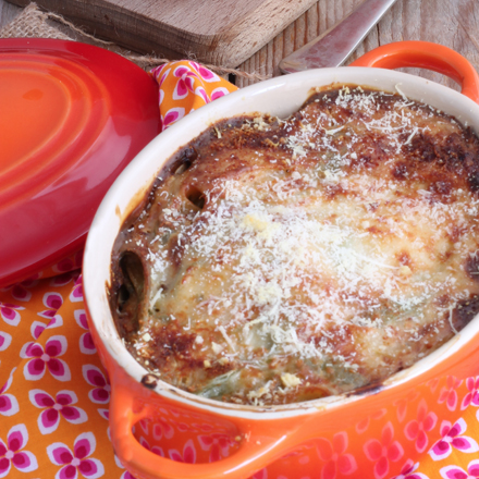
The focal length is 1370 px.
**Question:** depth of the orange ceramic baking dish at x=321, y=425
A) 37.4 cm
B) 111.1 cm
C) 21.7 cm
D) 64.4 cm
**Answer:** A

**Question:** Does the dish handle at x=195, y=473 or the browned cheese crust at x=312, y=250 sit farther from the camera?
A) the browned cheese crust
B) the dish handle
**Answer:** A

